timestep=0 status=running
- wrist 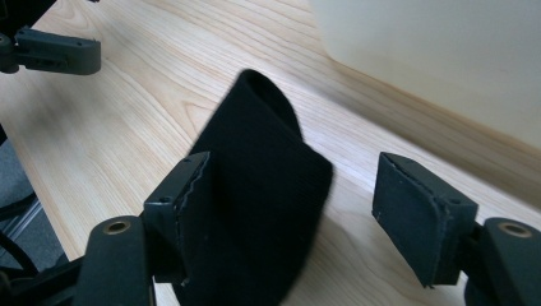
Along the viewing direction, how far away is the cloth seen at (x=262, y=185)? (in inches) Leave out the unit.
3.8

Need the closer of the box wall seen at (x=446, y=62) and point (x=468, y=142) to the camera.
box wall seen at (x=446, y=62)

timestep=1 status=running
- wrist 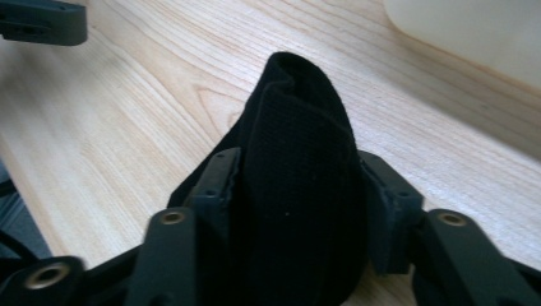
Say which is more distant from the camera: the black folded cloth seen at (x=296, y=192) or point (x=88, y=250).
point (x=88, y=250)

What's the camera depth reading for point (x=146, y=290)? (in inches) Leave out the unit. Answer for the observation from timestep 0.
1.9

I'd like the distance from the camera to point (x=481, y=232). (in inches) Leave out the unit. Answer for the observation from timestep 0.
2.5

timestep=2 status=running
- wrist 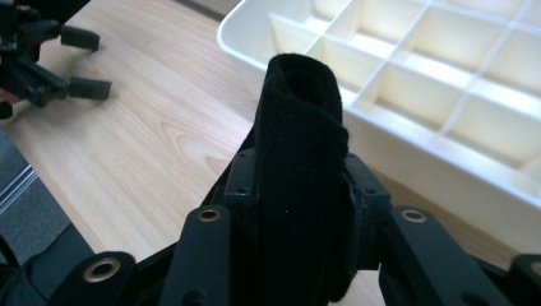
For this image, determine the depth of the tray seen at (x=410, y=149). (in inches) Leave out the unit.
5.9

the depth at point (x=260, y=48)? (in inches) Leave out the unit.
10.3

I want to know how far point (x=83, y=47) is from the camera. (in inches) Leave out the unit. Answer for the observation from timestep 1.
7.8

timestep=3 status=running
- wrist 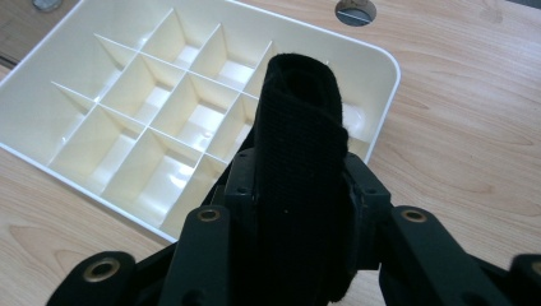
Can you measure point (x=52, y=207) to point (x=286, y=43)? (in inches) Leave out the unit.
10.7

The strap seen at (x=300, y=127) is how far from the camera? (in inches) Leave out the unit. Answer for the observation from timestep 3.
2.6

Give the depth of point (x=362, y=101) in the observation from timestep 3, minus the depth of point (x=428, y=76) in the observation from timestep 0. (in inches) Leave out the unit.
6.1

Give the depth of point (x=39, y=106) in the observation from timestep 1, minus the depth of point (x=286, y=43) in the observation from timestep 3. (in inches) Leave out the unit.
-2.3

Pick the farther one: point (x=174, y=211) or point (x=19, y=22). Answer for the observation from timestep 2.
point (x=19, y=22)

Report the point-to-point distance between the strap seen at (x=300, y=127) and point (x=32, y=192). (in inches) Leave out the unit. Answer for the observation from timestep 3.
12.6

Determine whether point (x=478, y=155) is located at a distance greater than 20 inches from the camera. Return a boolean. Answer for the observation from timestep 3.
False

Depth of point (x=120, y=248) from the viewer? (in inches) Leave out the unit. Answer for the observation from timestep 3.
9.7

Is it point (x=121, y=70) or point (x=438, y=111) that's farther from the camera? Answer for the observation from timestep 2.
point (x=121, y=70)

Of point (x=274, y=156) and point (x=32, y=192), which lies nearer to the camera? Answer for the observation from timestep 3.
point (x=274, y=156)

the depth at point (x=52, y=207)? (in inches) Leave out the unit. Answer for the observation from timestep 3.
10.4

